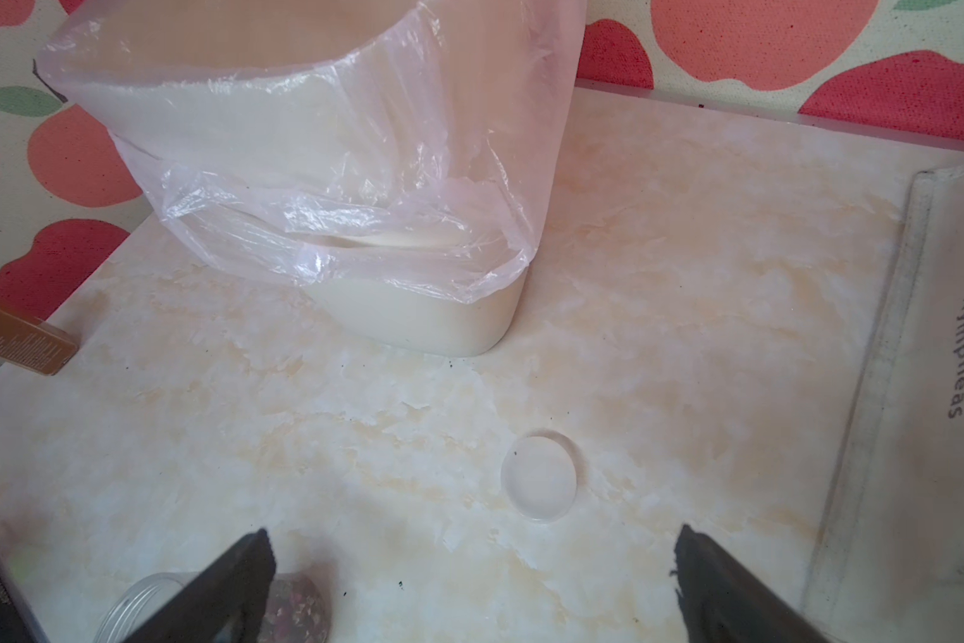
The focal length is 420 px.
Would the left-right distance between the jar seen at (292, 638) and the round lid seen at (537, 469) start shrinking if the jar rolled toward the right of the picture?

yes

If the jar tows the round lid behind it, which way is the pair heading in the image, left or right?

left

